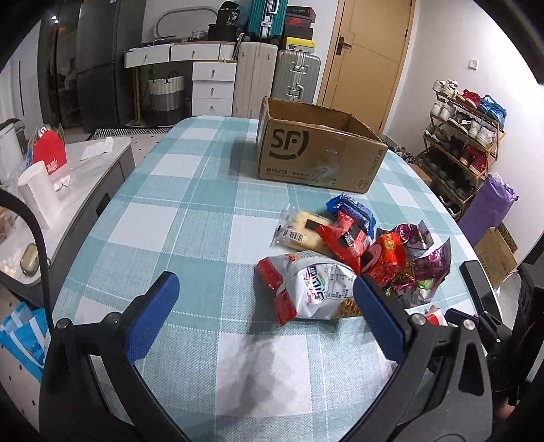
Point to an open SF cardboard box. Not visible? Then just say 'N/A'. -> (316,150)
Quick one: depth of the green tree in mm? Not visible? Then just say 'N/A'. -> N/A
